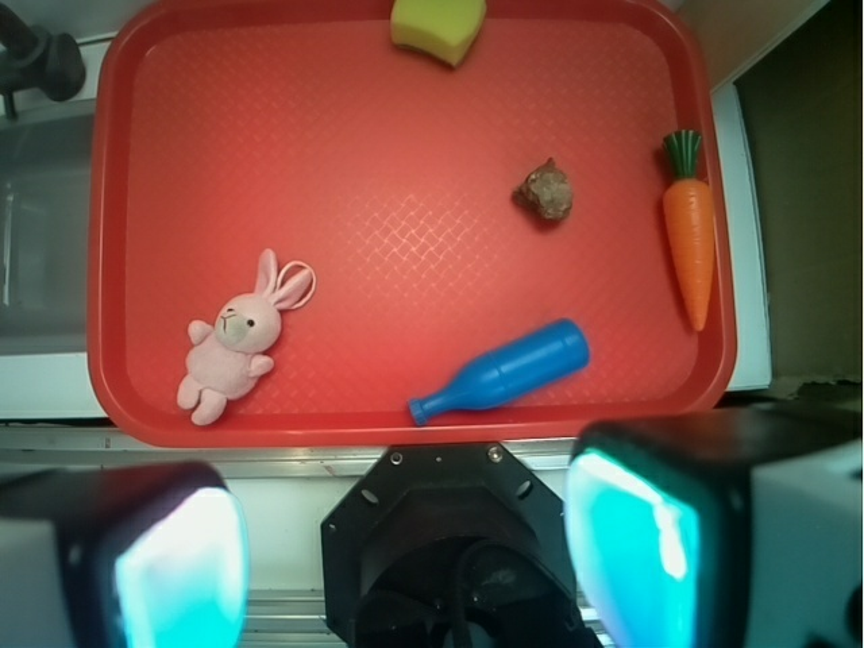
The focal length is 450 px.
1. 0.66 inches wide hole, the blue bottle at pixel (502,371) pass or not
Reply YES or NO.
NO
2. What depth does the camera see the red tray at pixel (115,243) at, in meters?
0.278 meters
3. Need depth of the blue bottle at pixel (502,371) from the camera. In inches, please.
9.8 inches
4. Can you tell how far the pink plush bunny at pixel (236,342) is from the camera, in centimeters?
25.9 centimeters
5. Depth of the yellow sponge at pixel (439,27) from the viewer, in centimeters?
27.5 centimeters
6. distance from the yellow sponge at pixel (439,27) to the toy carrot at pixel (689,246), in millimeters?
211 millimeters
